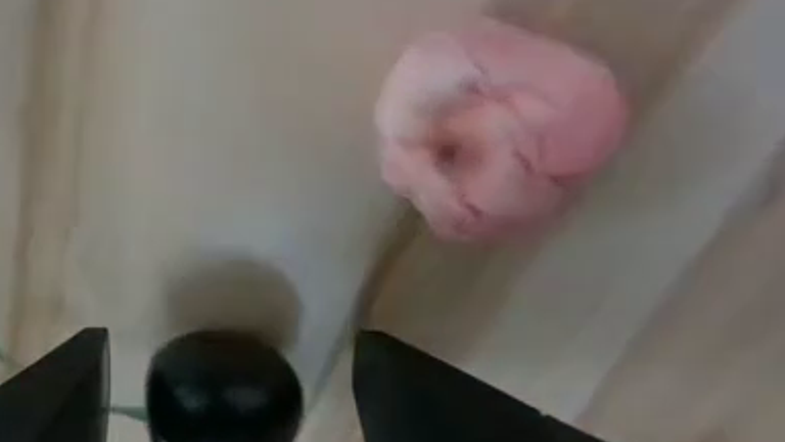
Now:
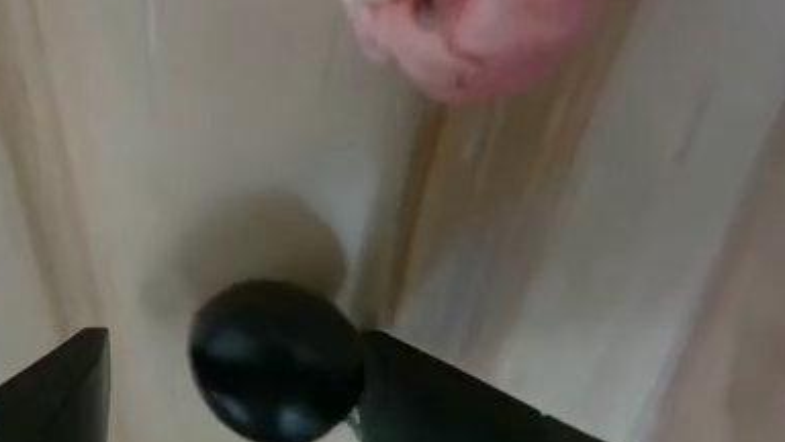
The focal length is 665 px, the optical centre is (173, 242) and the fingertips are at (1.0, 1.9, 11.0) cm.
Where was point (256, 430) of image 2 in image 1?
out of view
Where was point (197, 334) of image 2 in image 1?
[156, 370]
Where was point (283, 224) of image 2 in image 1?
[254, 284]
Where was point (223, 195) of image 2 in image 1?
[212, 247]
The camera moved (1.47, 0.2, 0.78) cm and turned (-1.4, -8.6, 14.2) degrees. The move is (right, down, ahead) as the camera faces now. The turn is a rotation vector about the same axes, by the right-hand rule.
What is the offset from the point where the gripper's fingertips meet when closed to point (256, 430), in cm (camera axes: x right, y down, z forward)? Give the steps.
In image 1: out of view, so can't triangulate
Estimated depth ~ 10.3 cm
Right of the camera = (x - centre x) * depth / focal length = (256 - 173) * 10.3 / 665 = 1.3 cm
Down from the camera = (y - centre y) * depth / focal length = (430 - 242) * 10.3 / 665 = 2.9 cm
Offset = (right, down, depth) - fingertips = (1.3, 2.9, 10.3) - (1.0, 1.9, 11.0) = (0.3, 1.0, -0.7) cm
If I closed now, would that point be between the fingertips? yes
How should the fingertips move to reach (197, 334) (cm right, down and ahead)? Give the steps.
In image 1: (156, 370)
Lens distortion: small
With the camera's turn undone = (156, 370) rotated by (1.4, 8.6, -14.2) degrees = (285, 343)
Parallax in x = 285 - 197 = 88 px
Pixels from centre = 285 - 173 = 112 px
Depth = (focal length * move right - pixels from centre * move ahead) / parallax = (665 * 1.47 - 112 * 0.78) / 88 = (977.55 - 87.36) / 88 = 890.19 / 88 = 10.1 cm
Right of the camera = (x - centre x) * depth / focal length = (197 - 173) * 10.1 / 665 = 0.4 cm
Down from the camera = (y - centre y) * depth / focal length = (334 - 242) * 10.1 / 665 = 1.4 cm
Offset = (right, down, depth) - fingertips = (0.4, 1.4, 10.1) - (1.0, 1.9, 11.0) = (-0.6, -0.5, -0.9) cm
If I closed now, would that point be between the fingertips? yes
